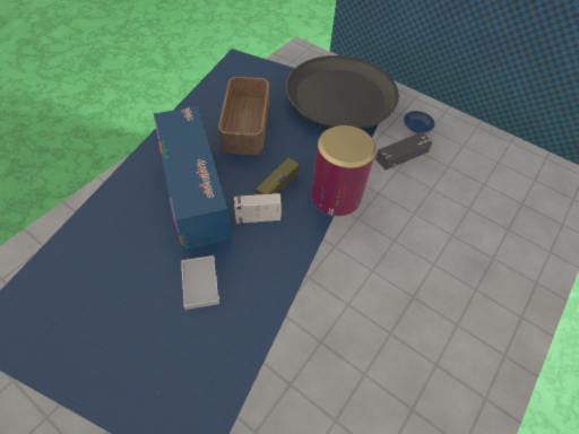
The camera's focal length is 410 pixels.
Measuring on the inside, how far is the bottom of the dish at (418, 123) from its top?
0.9cm
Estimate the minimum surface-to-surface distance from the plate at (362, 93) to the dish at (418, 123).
2.0cm
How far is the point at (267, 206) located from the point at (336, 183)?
9.6cm
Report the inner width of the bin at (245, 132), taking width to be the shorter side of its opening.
6.2cm
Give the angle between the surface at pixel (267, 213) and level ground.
90°
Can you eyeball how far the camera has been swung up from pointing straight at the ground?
36°
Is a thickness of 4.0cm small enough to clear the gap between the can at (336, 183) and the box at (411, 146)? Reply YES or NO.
YES
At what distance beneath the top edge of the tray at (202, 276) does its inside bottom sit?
0.8cm
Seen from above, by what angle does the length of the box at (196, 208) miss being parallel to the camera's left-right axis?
72°
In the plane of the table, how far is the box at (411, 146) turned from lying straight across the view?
29°
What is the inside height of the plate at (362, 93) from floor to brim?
1.6cm
